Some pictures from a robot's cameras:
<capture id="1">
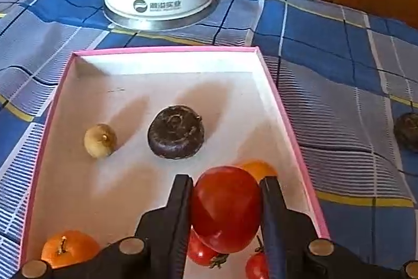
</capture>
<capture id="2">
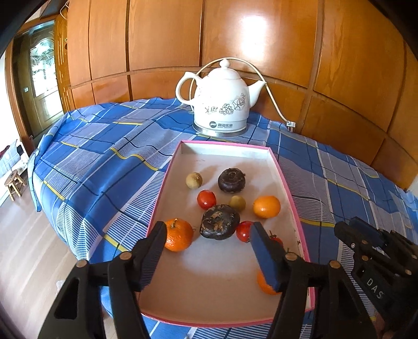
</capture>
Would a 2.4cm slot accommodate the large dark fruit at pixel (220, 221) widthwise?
no

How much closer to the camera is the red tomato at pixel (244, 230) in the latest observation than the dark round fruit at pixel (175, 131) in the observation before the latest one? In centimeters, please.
5.8cm

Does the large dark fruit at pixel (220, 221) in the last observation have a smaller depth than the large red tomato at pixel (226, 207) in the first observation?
no

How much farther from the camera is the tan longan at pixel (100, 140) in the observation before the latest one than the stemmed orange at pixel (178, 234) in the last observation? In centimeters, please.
6.4cm

